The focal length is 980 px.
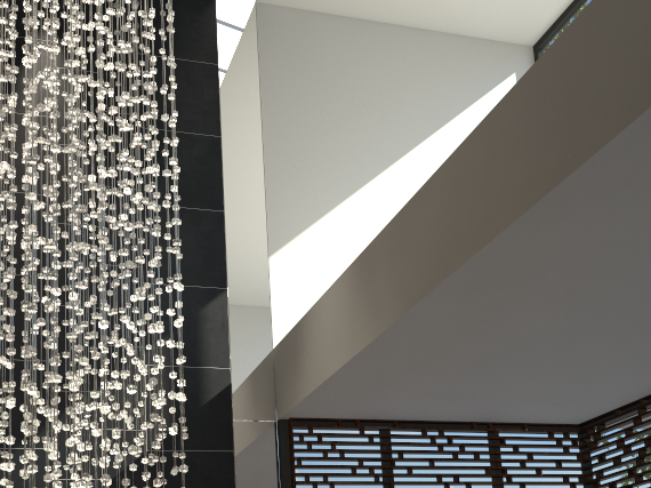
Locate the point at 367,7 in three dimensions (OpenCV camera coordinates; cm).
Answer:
(30, -170, 781)

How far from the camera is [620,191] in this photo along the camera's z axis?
3.57 meters

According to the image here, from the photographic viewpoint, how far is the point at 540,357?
540cm

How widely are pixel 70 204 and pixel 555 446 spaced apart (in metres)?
3.85

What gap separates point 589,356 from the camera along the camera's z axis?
5.44 meters

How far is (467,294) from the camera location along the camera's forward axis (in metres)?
4.42

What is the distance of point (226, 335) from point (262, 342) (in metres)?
0.24

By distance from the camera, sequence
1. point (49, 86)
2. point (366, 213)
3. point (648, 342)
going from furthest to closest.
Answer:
point (366, 213) > point (49, 86) > point (648, 342)

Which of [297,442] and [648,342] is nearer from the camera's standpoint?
[648,342]

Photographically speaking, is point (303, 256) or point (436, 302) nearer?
point (436, 302)

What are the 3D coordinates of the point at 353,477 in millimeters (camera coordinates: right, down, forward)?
(188, 1525, 6364)

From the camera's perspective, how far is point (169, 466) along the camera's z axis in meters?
6.05

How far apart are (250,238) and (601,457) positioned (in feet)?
9.43

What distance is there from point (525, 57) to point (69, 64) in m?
4.27

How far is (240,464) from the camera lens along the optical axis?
20.4 feet

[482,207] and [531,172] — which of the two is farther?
[482,207]

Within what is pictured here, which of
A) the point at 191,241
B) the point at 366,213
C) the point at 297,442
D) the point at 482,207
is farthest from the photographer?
the point at 366,213

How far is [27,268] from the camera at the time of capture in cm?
493

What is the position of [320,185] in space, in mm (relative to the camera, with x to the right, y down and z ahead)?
(-38, -394, 7239)

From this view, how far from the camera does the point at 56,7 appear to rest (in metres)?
5.24

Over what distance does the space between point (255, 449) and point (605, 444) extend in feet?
7.99

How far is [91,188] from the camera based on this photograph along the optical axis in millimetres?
5364

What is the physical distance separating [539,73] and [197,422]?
3.45 meters
